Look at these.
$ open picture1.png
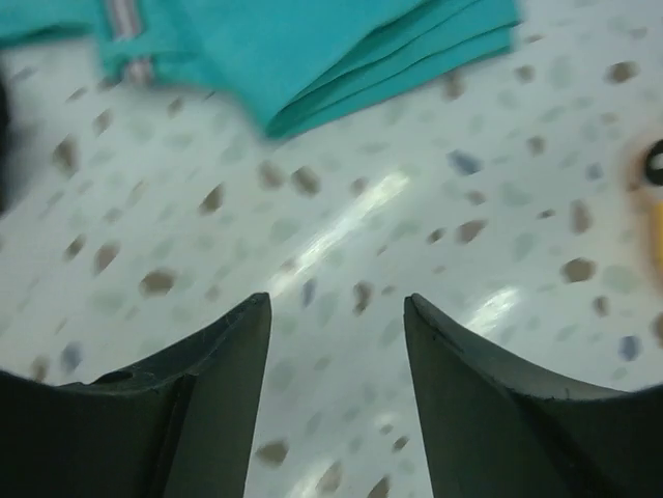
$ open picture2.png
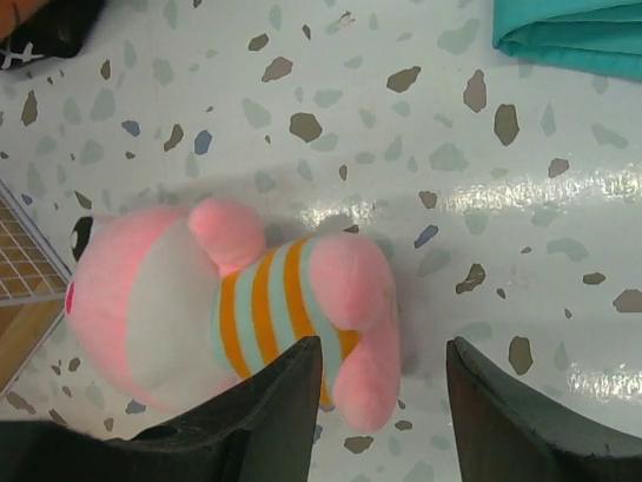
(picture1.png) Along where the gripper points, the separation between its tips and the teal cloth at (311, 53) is 0.15 metres.
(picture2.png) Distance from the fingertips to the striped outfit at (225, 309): 0.10 metres.
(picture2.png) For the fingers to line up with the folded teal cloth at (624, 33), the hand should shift 0.11 metres right.
